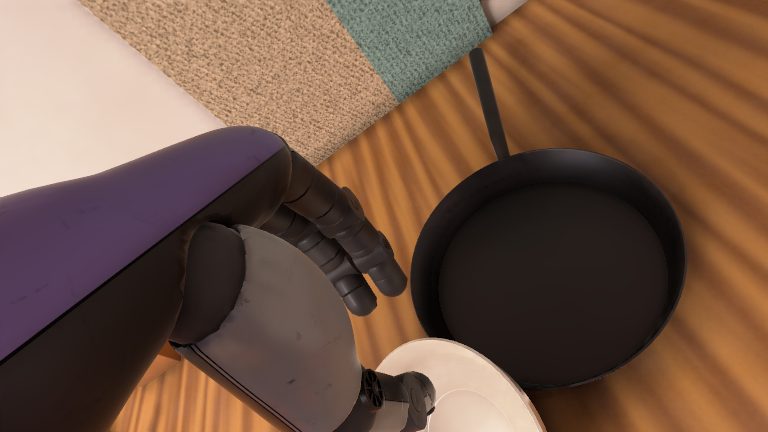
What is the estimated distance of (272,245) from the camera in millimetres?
134

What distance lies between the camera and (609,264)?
394mm

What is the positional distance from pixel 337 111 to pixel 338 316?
62.1 centimetres

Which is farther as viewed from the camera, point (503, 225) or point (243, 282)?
point (503, 225)

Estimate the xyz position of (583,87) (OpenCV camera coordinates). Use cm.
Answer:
(26.5, -17.1, 53.2)

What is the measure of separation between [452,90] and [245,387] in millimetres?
632

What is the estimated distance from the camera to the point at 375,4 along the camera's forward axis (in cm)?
61.7

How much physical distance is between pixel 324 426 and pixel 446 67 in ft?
2.23

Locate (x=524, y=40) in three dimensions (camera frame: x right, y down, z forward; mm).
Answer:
(227, -283, 647)

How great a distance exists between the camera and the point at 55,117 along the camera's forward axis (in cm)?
62.2

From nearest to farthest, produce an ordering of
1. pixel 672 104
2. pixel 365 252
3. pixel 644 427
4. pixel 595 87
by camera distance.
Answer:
pixel 365 252, pixel 644 427, pixel 672 104, pixel 595 87

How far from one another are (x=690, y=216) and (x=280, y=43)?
57.6 cm

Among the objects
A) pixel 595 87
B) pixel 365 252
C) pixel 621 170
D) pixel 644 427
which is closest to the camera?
pixel 365 252

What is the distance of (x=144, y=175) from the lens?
0.389 ft

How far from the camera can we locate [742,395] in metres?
0.30

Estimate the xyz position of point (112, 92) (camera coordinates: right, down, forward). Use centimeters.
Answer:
(-42.0, -19.1, 62.0)

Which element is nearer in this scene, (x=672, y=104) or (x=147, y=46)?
(x=672, y=104)

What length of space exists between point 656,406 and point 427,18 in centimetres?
59.7

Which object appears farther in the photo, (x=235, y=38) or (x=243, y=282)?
(x=235, y=38)

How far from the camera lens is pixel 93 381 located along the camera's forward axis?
8.2cm

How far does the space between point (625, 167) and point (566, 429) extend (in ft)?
0.82

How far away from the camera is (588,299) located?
0.39 meters

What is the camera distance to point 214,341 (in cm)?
12.0
